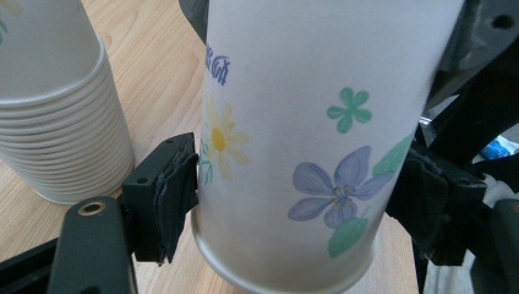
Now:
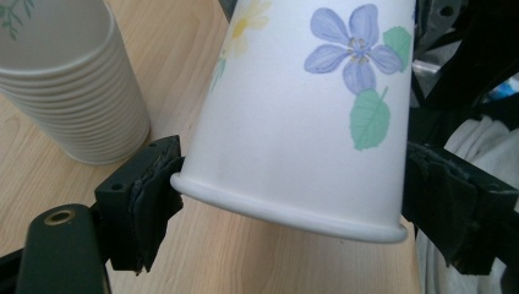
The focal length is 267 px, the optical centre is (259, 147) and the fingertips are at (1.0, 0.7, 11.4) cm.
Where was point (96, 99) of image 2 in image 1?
[76, 133]
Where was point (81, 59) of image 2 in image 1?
[62, 89]
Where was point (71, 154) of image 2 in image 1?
[39, 192]
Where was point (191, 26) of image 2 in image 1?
[190, 65]
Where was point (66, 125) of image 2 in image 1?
[38, 161]
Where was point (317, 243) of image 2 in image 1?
out of view
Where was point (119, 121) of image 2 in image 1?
[98, 158]
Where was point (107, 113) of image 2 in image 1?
[85, 149]
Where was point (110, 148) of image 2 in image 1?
[85, 188]
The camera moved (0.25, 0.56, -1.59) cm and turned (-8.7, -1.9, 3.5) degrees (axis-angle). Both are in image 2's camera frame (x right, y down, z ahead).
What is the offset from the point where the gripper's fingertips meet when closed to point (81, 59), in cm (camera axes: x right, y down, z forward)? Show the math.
Match in image 1: (62, 89)
Lens distortion: small
With the camera's turn undone = (62, 89) rotated by (8.7, 1.9, -3.5) degrees = (63, 59)
Disparity in x = 63 - 81 = -18 px
Pixels from centre = 63 - 259 = -196 px
Depth = (focal length * move right - pixels from centre * move ahead) / disparity = (267 * 0.25 - (-196) * (-1.59)) / (-18) = (66.75 - 311.64) / (-18) = -244.89 / (-18) = 13.6 cm
Right of the camera = (x - centre x) * depth / focal length = (81 - 259) * 13.6 / 267 = -9.1 cm
Down from the camera = (y - centre y) * depth / focal length = (59 - 147) * 13.6 / 267 = -4.5 cm
From the fingertips = (right, down, depth) - fingertips = (-9.1, -4.5, 13.6) - (1.0, 0.7, 11.4) = (-10.1, -5.2, 2.2) cm
Would the fingertips close on that exact spot? no
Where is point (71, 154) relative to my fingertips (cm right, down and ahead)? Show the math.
Match in image 1: (39, 192)
Lens distortion: small
With the camera's turn undone = (39, 192) rotated by (8.7, 1.9, -3.5) degrees = (59, 163)
Disparity in x = 59 - 71 = -12 px
Pixels from centre = 59 - 259 = -200 px
Depth = (focal length * move right - pixels from centre * move ahead) / disparity = (267 * 0.25 - (-200) * (-1.59)) / (-12) = (66.75 - 318) / (-12) = -251.25 / (-12) = 20.9 cm
Right of the camera ~ -14.9 cm
Down from the camera ~ 0.6 cm
From the fingertips = (right, down, depth) - fingertips = (-14.9, 0.6, 20.9) - (1.0, 0.7, 11.4) = (-15.9, -0.1, 9.5) cm
Would the fingertips close on that exact spot? no
